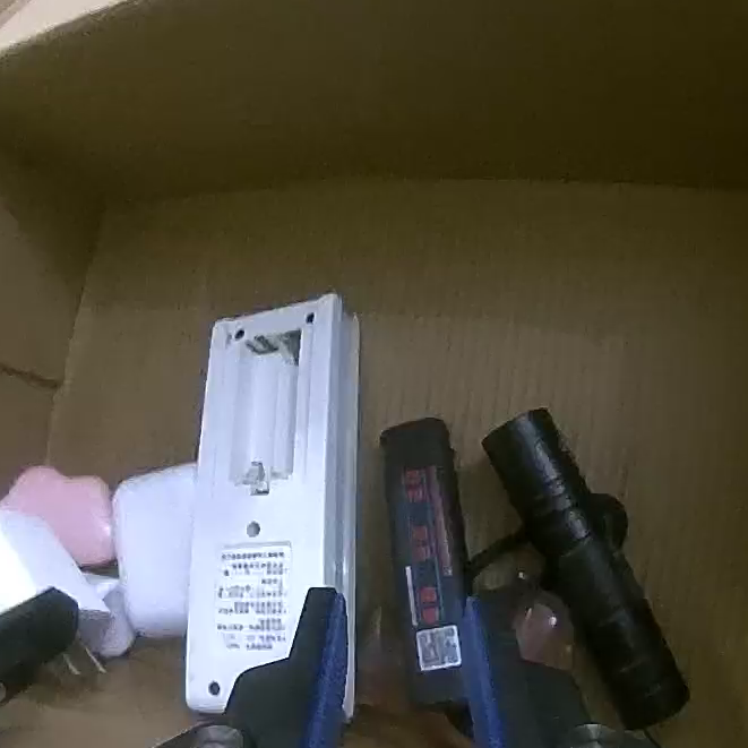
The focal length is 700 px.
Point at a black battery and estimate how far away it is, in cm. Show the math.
Position in the image: (422, 544)
Edge pixels: (413, 421), (449, 717)
Size in pixels = sqrt((449 - 413)**2 + (717 - 421)**2) = 298 px
Actual size ~ 8.1 cm
Distance from the camera = focal length * actual size / size in pixels = 700 * 8.1 / 298 = 19.0 cm
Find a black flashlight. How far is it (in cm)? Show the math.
Position in the image: (575, 544)
Edge pixels: (551, 586), (621, 552)
Size in pixels = sqrt((621 - 551)**2 + (586 - 552)**2) = 78 px
Actual size ~ 2.0 cm
Distance from the camera = focal length * actual size / size in pixels = 700 * 2.0 / 78 = 17.9 cm
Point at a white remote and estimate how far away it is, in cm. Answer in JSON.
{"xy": [281, 467], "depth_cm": 19.2}
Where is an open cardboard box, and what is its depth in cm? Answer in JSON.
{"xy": [417, 82], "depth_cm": 16.3}
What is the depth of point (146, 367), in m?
0.246
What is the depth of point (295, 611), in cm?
17.5
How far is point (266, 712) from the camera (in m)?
0.088
